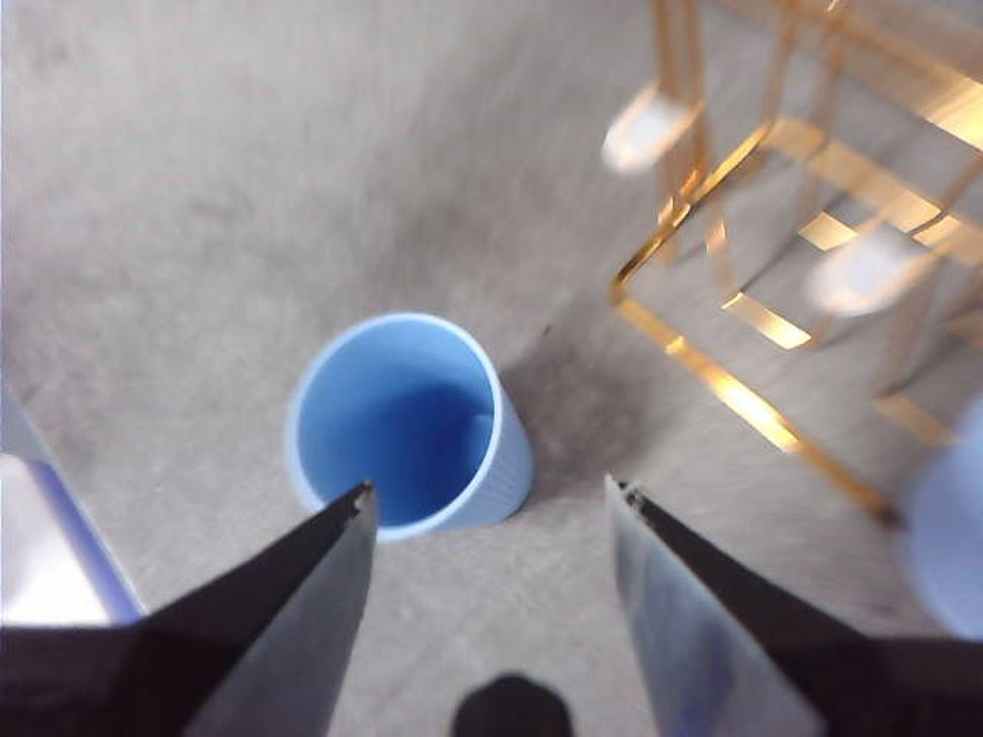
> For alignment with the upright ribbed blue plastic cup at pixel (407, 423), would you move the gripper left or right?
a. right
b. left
b
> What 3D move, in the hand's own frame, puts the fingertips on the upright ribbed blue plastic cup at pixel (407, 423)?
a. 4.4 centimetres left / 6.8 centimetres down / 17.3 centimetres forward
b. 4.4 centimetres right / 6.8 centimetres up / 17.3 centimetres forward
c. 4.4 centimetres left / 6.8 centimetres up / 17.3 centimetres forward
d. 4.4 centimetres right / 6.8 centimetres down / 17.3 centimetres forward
a
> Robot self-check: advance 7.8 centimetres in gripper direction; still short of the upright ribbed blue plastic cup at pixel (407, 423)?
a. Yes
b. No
a
